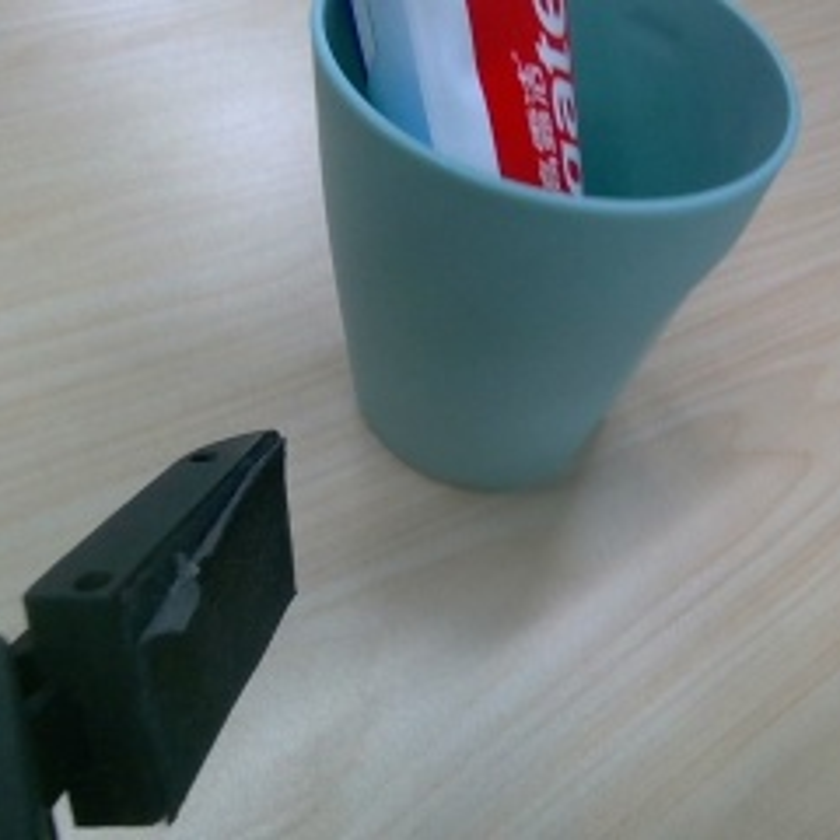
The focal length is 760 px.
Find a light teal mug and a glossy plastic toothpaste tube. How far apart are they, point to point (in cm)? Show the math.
Light teal mug: pixel (516, 288), depth ≈ 12.8 cm
Glossy plastic toothpaste tube: pixel (467, 57), depth ≈ 13.2 cm
Difference in the image plane ≈ 4.2 cm
Depth difference = 13.2 - 12.8 = 0.4 cm
Distance = √(difference in the image plane² + depth difference²) = √(4.2² + 0.4²) = 4.2 cm
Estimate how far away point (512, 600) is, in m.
0.182
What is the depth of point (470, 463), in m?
0.185
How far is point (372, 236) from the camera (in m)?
0.134
